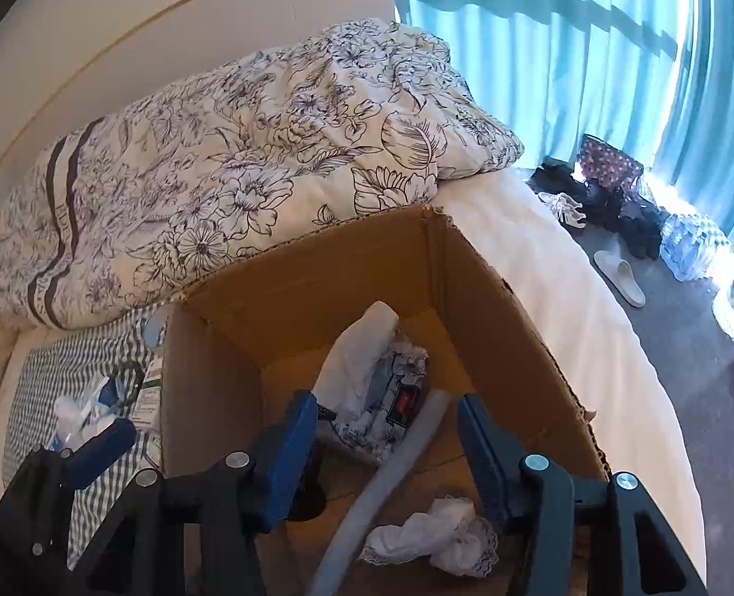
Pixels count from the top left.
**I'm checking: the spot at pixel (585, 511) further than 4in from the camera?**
no

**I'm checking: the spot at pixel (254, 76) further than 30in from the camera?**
no

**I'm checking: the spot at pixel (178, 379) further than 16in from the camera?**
no

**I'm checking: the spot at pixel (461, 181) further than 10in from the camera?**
yes

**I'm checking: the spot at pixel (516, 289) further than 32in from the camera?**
no

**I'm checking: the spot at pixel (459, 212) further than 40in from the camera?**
no

